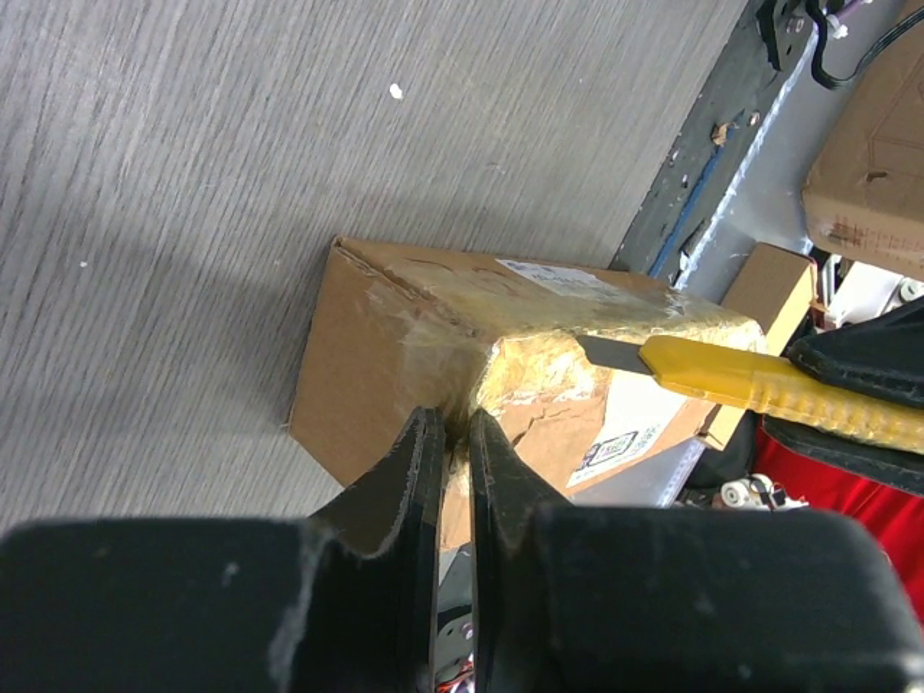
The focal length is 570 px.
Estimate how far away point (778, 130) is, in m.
0.42
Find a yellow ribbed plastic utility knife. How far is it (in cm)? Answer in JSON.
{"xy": [761, 383], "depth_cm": 14.1}
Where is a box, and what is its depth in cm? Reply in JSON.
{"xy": [456, 332], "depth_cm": 13.9}
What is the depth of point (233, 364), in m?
0.17
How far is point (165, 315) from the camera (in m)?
0.15
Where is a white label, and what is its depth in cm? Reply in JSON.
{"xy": [643, 407], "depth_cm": 22.4}
